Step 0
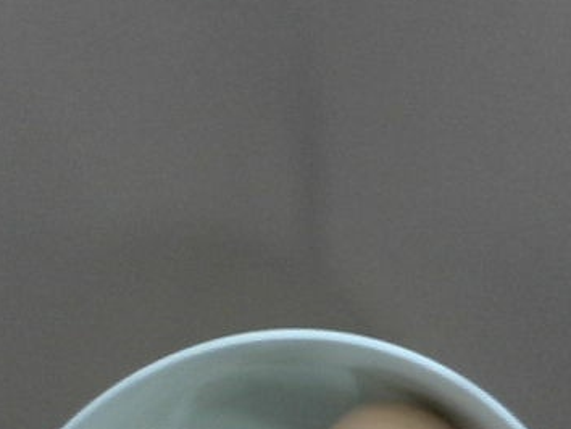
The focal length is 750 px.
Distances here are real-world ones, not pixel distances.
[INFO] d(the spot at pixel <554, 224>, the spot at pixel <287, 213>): 3 in.
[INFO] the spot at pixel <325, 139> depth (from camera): 7 in.
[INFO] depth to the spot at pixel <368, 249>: 7 in.
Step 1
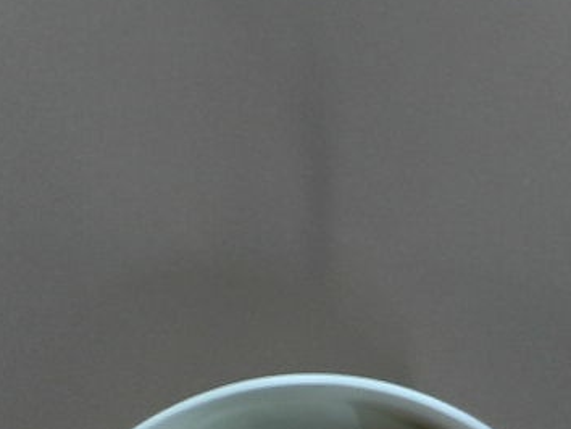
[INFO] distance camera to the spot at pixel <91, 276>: 7 in.
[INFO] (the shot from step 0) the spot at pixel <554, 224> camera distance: 7 in.
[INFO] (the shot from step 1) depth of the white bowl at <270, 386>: 6 in.
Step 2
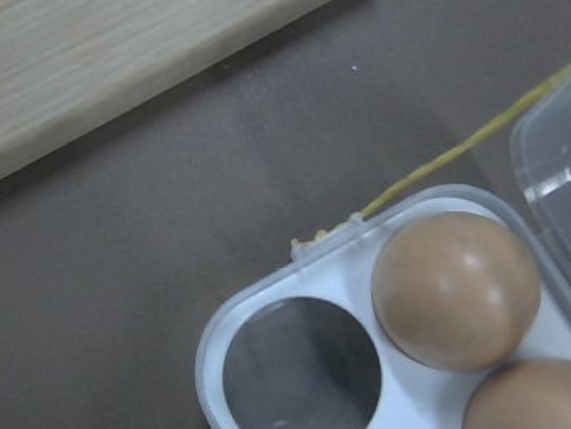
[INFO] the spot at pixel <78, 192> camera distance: 9 in.
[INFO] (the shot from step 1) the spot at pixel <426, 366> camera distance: 7 in.
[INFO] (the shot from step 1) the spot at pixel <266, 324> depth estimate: 7 in.
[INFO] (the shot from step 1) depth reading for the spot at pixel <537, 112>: 7 in.
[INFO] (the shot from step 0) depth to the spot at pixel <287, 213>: 7 in.
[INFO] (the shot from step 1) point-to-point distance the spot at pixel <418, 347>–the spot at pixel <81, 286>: 3 in.
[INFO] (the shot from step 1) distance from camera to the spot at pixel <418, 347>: 7 in.
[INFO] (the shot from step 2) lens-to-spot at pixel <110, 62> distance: 9 in.
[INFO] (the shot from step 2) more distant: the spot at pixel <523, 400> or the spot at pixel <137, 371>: The spot at pixel <137, 371>.
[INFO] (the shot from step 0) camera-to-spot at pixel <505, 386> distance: 7 in.
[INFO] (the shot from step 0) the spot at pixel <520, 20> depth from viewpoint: 7 in.
